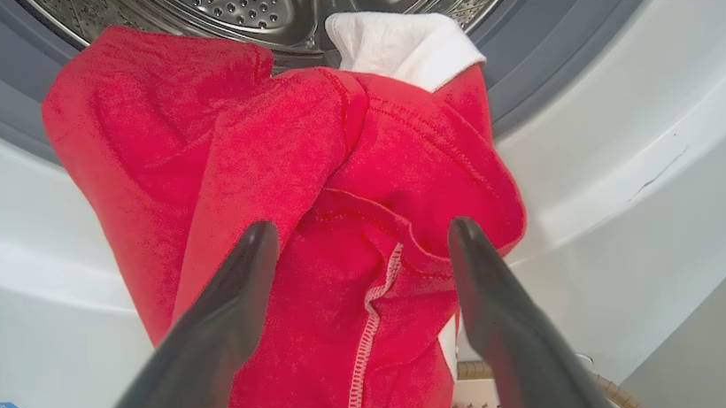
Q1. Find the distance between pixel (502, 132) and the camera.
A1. 23.8cm

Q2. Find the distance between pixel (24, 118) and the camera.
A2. 22.1cm

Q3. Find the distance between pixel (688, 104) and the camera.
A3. 20.3cm

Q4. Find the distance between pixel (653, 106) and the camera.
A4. 20.8cm

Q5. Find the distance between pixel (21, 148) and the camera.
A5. 23.1cm

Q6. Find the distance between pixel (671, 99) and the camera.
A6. 20.4cm

